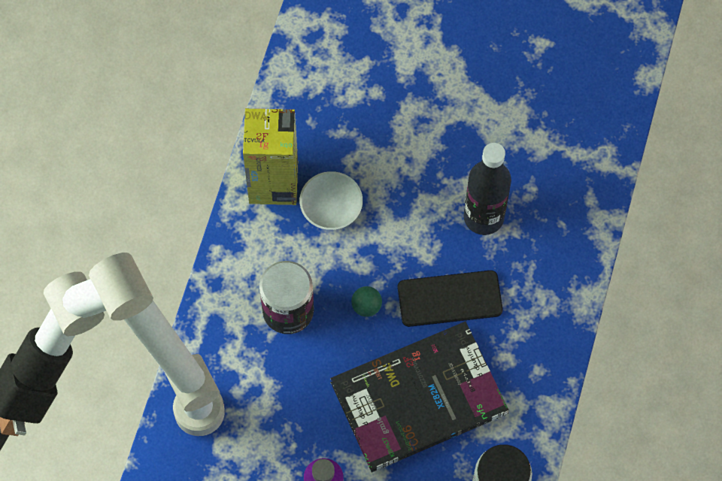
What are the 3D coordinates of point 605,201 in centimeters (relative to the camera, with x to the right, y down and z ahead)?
(35.9, -5.7, 303.5)

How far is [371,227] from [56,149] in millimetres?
1207

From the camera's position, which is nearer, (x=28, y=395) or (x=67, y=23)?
(x=28, y=395)

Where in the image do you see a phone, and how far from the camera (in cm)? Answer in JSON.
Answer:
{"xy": [450, 298], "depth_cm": 297.1}

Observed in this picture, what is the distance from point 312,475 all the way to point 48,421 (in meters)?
1.195

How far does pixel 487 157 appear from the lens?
9.213 ft

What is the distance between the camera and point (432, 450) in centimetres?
289.7

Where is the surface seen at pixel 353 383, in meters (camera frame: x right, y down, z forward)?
(-0.010, 0.202, 2.912)

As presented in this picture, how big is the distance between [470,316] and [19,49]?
1516mm

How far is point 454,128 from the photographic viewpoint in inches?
121.12

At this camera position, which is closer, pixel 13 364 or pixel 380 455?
pixel 13 364

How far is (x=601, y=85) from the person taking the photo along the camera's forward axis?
3.103 meters

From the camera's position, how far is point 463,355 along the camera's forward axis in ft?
9.604

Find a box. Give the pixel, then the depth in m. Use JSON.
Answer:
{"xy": [271, 156], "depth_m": 2.867}

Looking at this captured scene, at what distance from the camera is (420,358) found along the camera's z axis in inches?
115.19

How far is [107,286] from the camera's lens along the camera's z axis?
2332 mm

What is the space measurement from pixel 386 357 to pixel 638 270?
3.777ft

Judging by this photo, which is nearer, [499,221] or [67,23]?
[499,221]

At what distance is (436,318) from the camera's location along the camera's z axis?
2.960m
